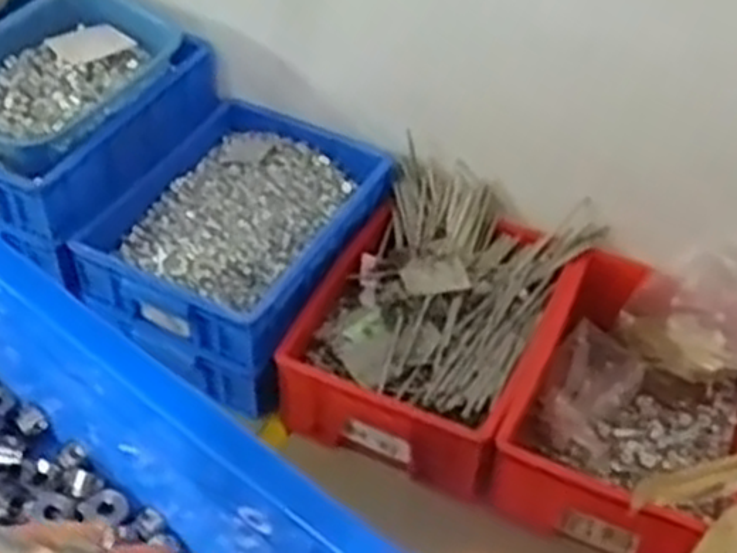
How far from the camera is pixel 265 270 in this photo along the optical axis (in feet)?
4.927

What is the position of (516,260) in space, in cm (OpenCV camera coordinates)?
(22.1, -2.4, 156.3)

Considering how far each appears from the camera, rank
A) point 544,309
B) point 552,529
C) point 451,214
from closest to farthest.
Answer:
point 552,529, point 544,309, point 451,214

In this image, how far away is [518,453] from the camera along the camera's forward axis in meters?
1.287

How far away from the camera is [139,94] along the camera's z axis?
156.9 centimetres

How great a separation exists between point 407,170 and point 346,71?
0.686ft

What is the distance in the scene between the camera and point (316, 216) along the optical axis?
5.330ft

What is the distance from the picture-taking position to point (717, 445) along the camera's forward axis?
1.484 meters

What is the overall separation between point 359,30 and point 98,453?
1255 millimetres

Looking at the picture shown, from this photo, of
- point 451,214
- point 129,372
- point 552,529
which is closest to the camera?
point 129,372

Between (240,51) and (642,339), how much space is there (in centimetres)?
80.1

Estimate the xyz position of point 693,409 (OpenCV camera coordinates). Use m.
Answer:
(0.464, 0.189, 1.496)

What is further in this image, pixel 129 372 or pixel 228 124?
pixel 228 124

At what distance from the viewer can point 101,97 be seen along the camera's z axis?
1.581 m

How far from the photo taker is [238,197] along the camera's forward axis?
1.602 meters

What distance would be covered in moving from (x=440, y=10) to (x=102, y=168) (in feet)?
1.812

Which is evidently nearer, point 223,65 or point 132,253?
point 132,253

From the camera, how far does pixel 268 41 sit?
5.617ft

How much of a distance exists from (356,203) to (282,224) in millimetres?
128

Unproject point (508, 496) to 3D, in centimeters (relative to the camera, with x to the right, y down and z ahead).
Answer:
(17.9, 28.2, 134.0)

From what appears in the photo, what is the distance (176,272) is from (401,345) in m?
0.324

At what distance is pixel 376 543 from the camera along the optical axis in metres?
0.370

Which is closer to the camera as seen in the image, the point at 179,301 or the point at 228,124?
the point at 179,301
